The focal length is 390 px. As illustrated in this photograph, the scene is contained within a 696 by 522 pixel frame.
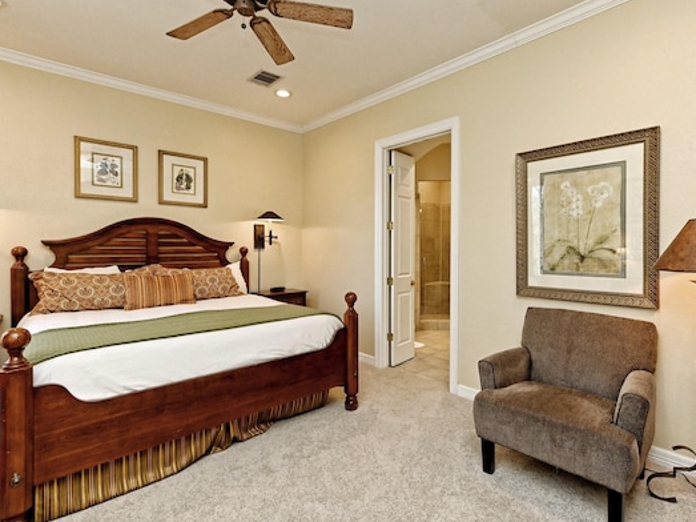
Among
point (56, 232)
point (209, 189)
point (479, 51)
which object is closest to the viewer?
point (479, 51)

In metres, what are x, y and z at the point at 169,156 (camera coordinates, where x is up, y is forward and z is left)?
(1.12, 4.35, 1.89)

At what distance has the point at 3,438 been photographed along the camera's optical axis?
1877mm

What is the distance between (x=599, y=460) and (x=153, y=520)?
211 cm

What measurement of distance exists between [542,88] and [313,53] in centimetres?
185

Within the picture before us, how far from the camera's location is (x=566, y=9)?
8.44 feet

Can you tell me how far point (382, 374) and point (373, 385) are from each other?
0.34 m

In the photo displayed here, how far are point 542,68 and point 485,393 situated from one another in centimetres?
234

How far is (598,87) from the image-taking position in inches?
98.2

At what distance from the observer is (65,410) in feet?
6.68

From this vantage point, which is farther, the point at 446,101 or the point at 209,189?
the point at 209,189

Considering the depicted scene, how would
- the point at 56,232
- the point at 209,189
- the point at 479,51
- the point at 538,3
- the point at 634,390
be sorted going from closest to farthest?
the point at 634,390 → the point at 538,3 → the point at 479,51 → the point at 56,232 → the point at 209,189

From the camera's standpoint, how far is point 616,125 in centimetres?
241

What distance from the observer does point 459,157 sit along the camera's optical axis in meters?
3.36

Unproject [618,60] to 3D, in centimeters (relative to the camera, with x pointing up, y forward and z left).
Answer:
(129, 240, -175)

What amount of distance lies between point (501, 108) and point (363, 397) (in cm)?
266

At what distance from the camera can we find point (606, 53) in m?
2.45

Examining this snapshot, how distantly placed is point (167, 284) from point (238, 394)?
1496mm

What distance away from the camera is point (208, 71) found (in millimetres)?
3707

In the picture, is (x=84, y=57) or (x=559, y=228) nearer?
(x=559, y=228)

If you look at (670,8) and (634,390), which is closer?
(634,390)

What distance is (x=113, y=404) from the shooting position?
7.10ft

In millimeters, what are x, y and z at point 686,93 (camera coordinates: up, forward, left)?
(967, 2125, -1961)
